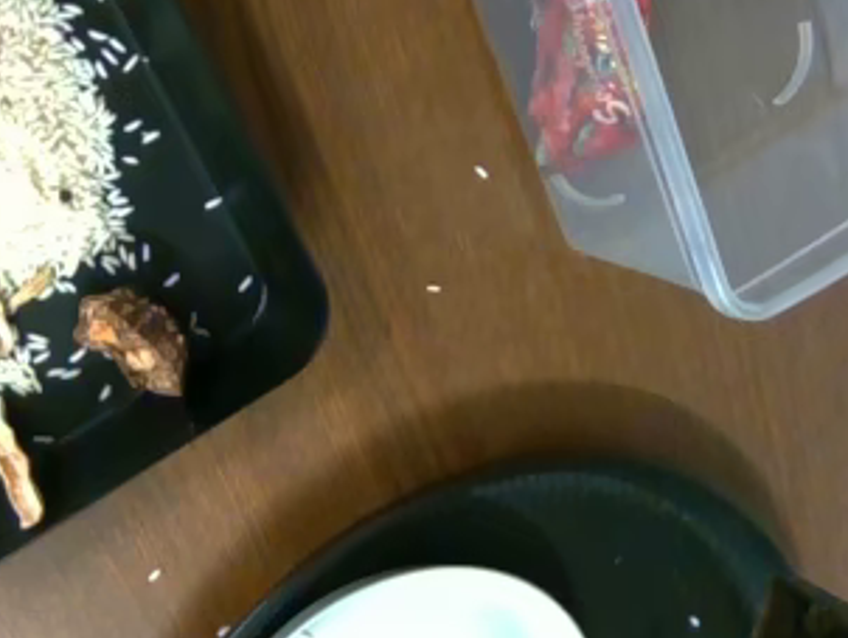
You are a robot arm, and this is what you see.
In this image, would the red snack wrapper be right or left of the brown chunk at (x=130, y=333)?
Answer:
Right
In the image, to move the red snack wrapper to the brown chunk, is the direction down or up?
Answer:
Down
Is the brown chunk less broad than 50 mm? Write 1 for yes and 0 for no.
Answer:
1
